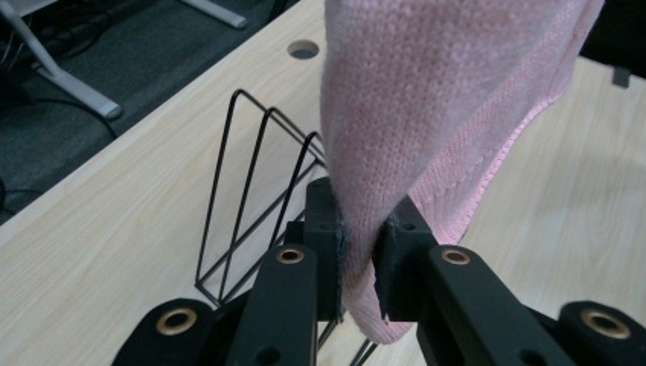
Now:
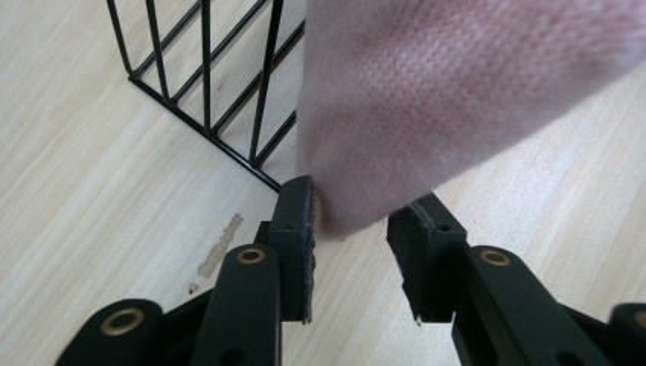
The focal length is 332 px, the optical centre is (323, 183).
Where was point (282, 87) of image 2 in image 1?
hidden
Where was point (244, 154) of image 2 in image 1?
hidden
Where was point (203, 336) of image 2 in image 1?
on the gripper
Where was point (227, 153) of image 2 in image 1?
hidden
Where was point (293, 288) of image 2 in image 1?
on the gripper
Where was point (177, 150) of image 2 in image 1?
hidden
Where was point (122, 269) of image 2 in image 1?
out of view
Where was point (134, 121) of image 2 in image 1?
hidden
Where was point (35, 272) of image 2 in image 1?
out of view
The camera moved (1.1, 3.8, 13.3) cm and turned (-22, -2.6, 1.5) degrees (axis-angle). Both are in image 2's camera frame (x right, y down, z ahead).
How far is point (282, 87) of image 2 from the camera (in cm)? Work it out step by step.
Match in image 1: hidden, so can't triangulate
Estimated depth: about 20.4 cm
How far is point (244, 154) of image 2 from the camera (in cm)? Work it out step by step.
Match in image 1: hidden, so can't triangulate
Estimated depth: about 19.6 cm
